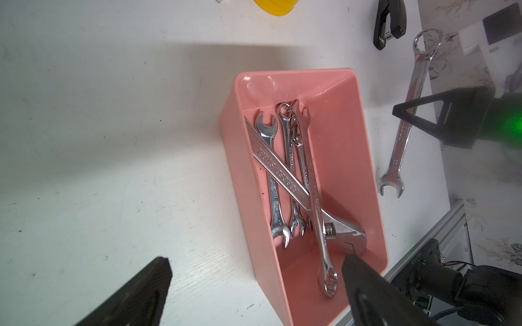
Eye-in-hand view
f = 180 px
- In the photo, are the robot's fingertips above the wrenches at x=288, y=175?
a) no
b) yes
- a)
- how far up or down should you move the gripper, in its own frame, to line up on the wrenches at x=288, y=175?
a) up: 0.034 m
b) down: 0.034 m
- b)
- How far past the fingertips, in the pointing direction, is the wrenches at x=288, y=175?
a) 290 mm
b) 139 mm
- b)
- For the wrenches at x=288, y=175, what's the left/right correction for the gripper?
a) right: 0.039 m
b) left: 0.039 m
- a)
